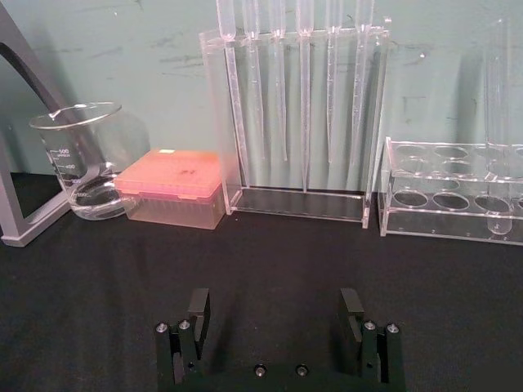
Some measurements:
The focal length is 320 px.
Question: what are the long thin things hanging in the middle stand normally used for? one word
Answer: Pipetting

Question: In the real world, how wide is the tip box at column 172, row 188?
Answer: Something like 118 mm.

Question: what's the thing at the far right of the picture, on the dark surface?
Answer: It's a clear plastic test tube rack with round holes.

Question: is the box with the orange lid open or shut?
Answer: Shut

